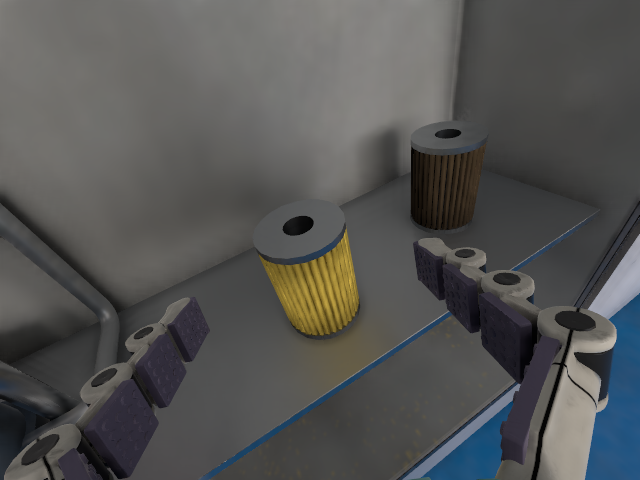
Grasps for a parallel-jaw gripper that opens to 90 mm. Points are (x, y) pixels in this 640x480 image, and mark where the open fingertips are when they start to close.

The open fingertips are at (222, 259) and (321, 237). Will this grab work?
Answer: No

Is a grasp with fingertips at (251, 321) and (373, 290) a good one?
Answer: No

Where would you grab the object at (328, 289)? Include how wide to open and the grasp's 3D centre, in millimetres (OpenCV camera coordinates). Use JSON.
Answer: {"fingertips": [[253, 272], [360, 237]], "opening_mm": 90, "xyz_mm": [-10, 12, 222]}

